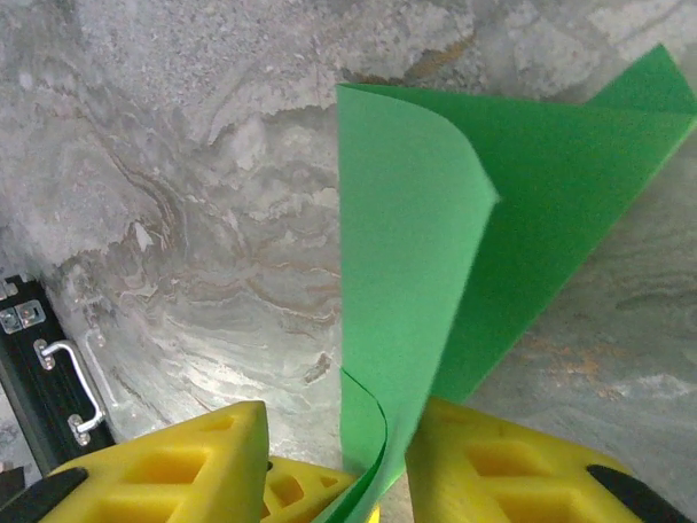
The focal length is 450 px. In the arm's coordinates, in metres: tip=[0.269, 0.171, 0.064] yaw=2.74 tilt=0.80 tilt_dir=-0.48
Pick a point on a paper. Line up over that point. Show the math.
Paper: at (428, 233)
Where the gripper would land: (451, 335)
Gap right in the picture ~ -0.009 m
Gap up in the picture ~ 0.027 m
Picture right, in the arm's axes = (cos(yaw), sin(yaw)) = (cos(2.74), sin(2.74)) = (-0.920, 0.391)
Picture up, in the arm's axes = (-sin(yaw), cos(yaw)) = (-0.391, -0.920)
Move = gap right * picture right + gap up * picture up = -0.009 * (-0.920, 0.391) + 0.027 * (-0.391, -0.920) = (-0.002, -0.028) m
Target = tip + move = (0.269, 0.171) + (-0.002, -0.028) = (0.267, 0.143) m
Length of the move = sqrt((-0.002)**2 + (-0.028)**2) = 0.028 m
Lined up before the move (within 0.02 m)? 0.028 >= 0.02, so no
